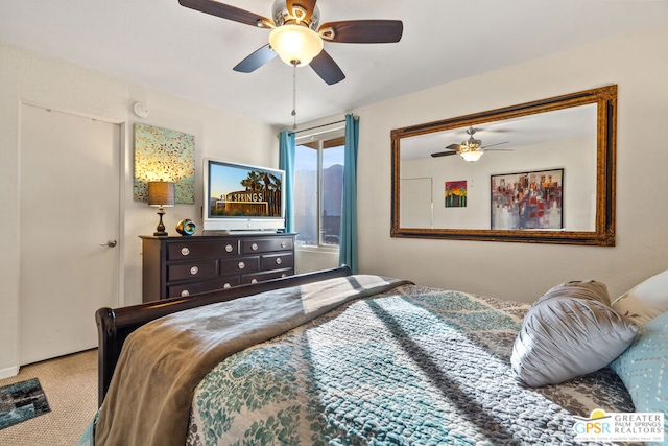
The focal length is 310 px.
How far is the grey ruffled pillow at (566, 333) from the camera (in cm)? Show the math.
Edge pixels: (515, 377), (611, 302)
Physical size ≈ 33.4 cm
Apparent size = sqrt((611 - 515)^2 + (377 - 302)^2) = 122 px
Distance = focal length * physical size / apparent size = 310 * 33.4 / 122 = 84.9 cm
